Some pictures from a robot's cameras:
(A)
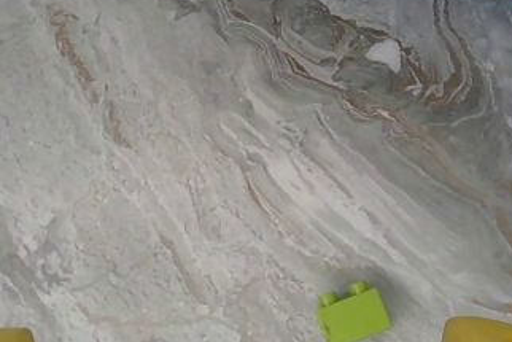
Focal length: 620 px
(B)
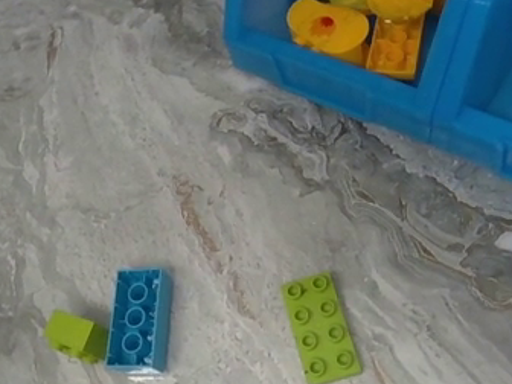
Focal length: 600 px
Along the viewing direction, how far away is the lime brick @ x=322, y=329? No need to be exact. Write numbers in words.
Fourteen inches
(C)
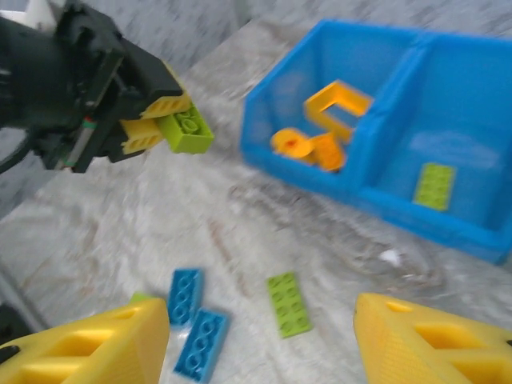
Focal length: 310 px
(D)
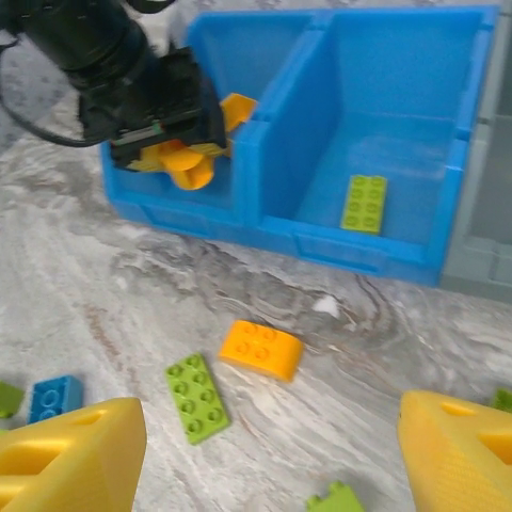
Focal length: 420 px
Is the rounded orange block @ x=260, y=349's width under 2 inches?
Yes
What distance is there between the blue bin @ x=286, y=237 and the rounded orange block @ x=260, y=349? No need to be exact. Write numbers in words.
Three inches
